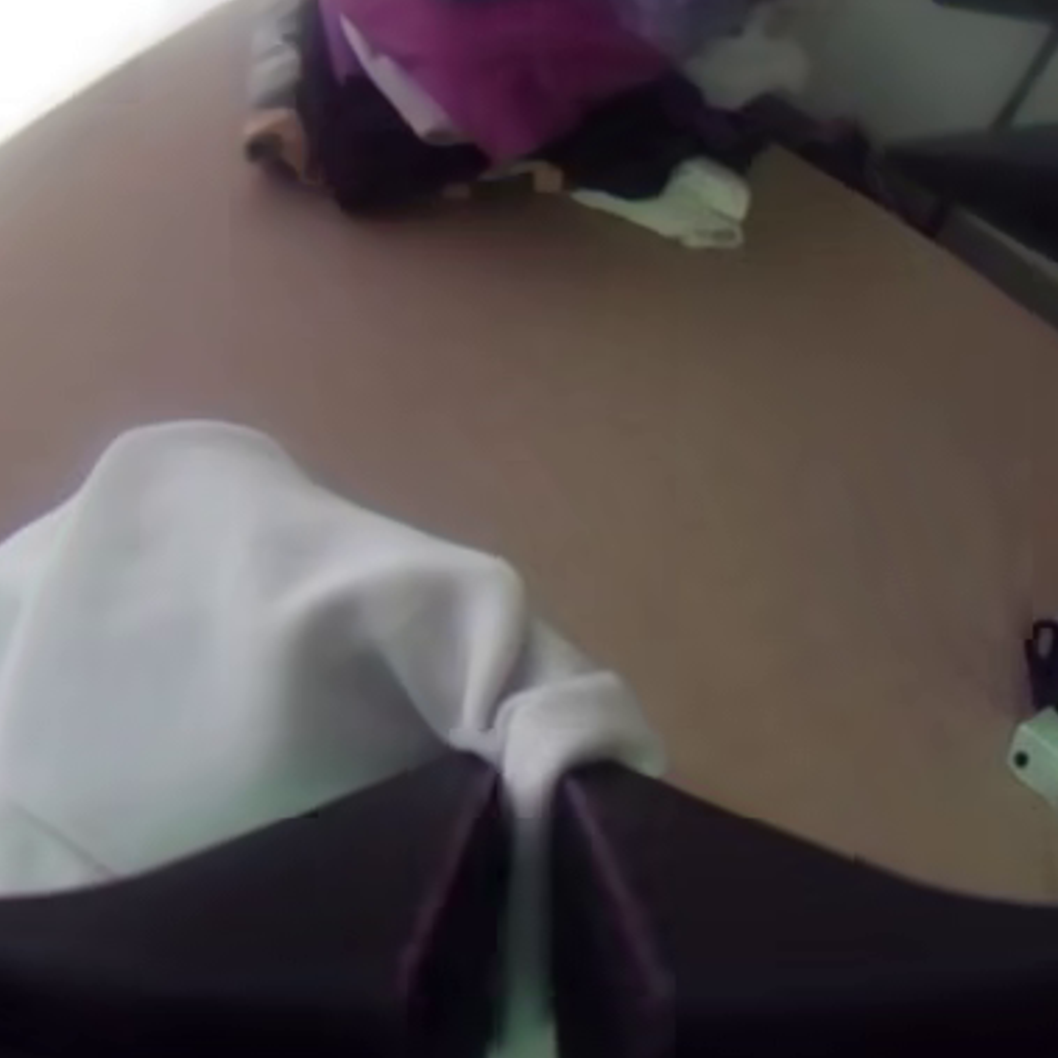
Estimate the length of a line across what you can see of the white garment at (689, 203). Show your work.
Physical size ≈ 9.5 cm
Edges: (584, 203), (749, 203)
Apparent size = 749 - 584 = 165 px
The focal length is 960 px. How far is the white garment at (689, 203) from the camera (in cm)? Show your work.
Depth = focal length · physical size / apparent size = 960 · 9.5 / 165 = 55.3 cm
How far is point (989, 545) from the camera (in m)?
0.47
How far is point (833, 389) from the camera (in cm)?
50.2
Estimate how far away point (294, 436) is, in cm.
43.1
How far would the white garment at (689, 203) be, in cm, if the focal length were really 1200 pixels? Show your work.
Depth = focal length · physical size / apparent size = 1200 · 9.5 / 165 = 69.1 cm
